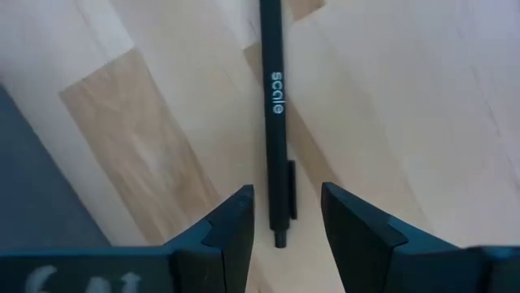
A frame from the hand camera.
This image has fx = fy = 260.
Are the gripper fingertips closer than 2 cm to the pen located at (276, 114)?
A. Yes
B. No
B.
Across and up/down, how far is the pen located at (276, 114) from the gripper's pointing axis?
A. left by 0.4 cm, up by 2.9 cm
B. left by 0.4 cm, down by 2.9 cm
A.
